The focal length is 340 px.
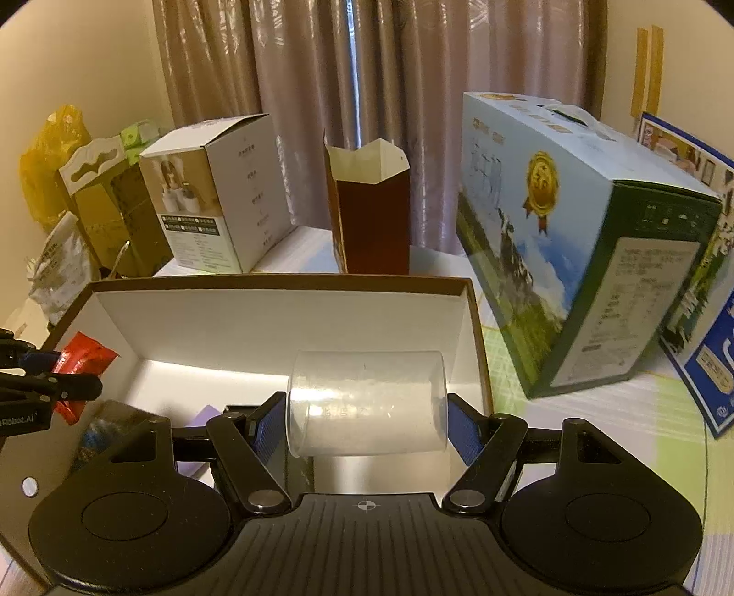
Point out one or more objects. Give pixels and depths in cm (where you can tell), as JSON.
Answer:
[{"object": "blue-and-white carton", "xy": [706, 320]}, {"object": "large blue milk carton", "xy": [573, 256], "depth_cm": 18.4}, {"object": "clear plastic cup", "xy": [367, 404]}]

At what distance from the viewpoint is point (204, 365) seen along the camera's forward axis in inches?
12.42

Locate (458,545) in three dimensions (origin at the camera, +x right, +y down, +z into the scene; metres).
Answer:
(0.015, 0.037, 0.045)

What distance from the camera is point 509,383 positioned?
28.9 centimetres

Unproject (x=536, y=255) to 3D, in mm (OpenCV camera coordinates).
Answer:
(129, -47, 235)

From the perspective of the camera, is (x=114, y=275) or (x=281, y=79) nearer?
(x=114, y=275)

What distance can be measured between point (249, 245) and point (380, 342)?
253 mm

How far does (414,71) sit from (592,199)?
1064 millimetres

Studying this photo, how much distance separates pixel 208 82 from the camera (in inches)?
47.58

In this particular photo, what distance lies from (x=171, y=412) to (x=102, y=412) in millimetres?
77

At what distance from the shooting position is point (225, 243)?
0.39 m

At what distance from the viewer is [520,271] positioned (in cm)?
26.9

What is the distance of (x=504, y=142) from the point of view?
0.25 m

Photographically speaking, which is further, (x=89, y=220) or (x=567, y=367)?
(x=89, y=220)

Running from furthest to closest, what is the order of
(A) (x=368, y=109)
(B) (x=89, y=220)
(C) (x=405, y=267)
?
1. (A) (x=368, y=109)
2. (B) (x=89, y=220)
3. (C) (x=405, y=267)

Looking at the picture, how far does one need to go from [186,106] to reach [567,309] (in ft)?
6.12

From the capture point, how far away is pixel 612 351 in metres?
0.23

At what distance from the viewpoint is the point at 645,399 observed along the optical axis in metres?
0.25
